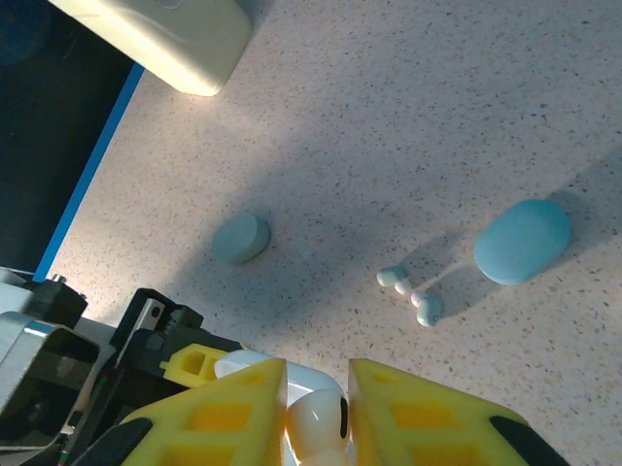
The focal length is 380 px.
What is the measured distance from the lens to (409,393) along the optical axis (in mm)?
71

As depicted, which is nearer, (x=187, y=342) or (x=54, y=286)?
(x=54, y=286)

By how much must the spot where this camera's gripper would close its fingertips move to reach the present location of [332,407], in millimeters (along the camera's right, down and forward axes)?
(4, 7, -1)

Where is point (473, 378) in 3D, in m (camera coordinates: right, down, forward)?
(0.106, 0.093, 0.248)

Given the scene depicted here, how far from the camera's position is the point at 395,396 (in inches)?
2.76

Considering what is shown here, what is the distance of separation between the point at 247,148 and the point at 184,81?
0.484ft

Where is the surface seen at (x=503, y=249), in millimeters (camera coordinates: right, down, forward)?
(121, 8, 238)

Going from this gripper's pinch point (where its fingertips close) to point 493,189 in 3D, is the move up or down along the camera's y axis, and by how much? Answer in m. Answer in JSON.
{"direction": "up", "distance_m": 0.069}

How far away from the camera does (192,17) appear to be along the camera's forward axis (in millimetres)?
430

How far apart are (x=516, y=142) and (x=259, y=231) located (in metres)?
0.225

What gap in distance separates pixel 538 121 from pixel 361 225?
6.03 inches

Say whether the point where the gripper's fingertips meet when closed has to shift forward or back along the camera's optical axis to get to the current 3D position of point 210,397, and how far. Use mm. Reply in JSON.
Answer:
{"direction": "back", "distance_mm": 22}

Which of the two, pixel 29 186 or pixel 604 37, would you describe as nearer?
pixel 604 37

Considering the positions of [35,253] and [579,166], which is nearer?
[579,166]

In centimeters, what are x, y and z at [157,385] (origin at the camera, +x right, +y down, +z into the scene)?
(-8.0, 7.8, 19.7)

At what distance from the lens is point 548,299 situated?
0.239m

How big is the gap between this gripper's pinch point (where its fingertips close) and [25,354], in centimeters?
10.7

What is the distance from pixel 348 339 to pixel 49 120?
23.99 inches

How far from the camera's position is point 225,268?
1.301 feet

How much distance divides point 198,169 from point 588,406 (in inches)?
17.03

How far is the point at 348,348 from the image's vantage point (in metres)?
0.301

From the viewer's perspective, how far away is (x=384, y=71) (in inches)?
14.26

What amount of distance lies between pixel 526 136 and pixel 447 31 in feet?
0.432

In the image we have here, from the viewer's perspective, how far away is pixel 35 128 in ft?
1.958

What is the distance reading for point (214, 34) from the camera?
0.457 meters

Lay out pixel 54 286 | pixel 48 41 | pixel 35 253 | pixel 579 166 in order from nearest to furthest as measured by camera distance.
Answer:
pixel 54 286, pixel 579 166, pixel 48 41, pixel 35 253

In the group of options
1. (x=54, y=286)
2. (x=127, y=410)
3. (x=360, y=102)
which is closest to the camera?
(x=54, y=286)
